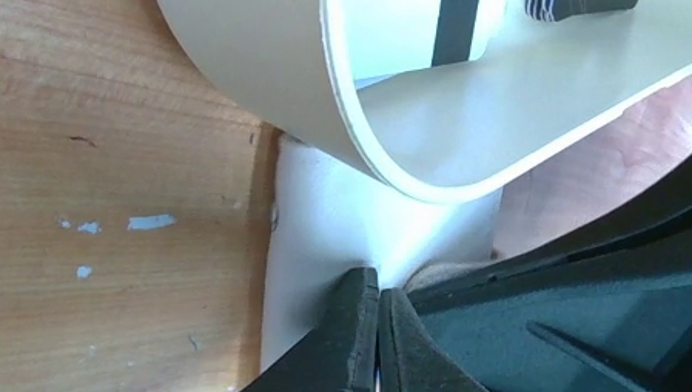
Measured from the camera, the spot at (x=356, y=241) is 0.144 m away.
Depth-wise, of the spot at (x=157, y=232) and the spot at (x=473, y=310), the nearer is the spot at (x=157, y=232).
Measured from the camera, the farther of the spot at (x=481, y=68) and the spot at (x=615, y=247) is the spot at (x=615, y=247).
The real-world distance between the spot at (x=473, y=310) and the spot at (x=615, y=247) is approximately 0.041 m.
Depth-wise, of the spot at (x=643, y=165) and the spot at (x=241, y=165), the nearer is the spot at (x=241, y=165).
